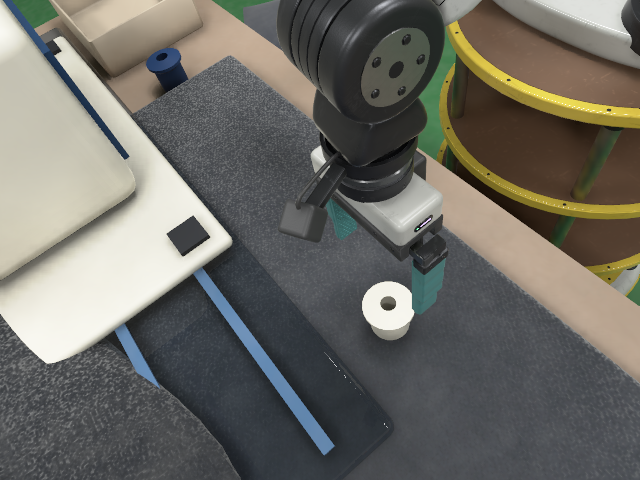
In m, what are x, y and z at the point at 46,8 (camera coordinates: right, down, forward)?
(-1.769, -1.497, 2.979)

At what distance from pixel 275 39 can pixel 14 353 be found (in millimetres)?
2074

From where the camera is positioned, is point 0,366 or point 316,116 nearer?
point 316,116

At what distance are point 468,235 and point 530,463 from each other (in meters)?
0.324

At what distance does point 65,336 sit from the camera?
651mm

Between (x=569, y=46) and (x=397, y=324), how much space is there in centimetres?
53.1

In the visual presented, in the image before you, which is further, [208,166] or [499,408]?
[208,166]

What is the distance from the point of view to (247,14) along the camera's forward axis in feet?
8.301

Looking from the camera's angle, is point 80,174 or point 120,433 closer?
point 120,433

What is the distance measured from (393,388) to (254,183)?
0.412 m

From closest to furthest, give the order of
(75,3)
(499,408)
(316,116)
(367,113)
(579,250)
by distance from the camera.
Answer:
(367,113) < (316,116) < (499,408) < (579,250) < (75,3)

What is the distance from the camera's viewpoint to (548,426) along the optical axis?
1.720 feet

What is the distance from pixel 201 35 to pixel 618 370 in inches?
42.58

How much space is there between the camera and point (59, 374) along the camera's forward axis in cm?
62.0

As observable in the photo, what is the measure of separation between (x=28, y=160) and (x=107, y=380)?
0.312 metres

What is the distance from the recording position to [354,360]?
60.1cm

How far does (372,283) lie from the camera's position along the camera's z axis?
65.6 centimetres

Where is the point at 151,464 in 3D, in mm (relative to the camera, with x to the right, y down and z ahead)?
(-196, 261, 535)

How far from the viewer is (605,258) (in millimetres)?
1007

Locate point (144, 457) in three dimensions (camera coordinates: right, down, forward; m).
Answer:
(-0.206, 0.255, 0.540)

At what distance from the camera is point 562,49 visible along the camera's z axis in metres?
0.724

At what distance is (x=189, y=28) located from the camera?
3.671 feet

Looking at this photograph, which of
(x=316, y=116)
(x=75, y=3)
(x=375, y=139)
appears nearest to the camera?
(x=375, y=139)
